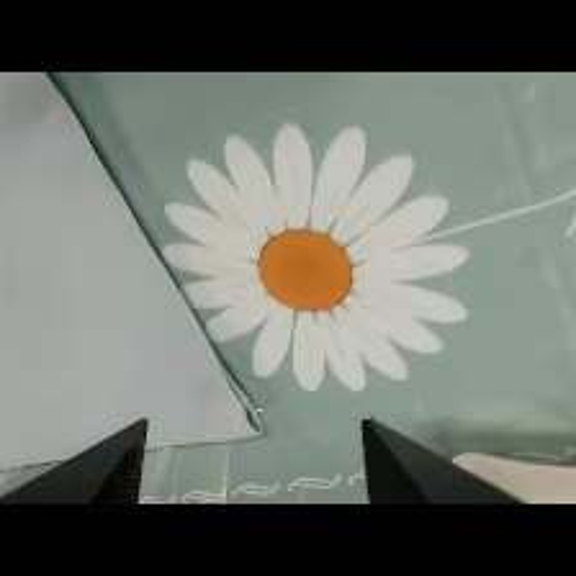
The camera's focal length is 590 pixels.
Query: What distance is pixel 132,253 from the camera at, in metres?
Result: 0.267 metres
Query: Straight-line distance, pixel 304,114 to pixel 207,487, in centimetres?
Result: 23.2 centimetres
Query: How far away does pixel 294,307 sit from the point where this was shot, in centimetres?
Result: 26.3 centimetres
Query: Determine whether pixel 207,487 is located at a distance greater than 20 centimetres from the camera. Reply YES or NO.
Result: YES
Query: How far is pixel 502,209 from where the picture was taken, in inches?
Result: 8.5 inches
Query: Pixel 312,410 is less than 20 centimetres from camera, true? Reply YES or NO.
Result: NO
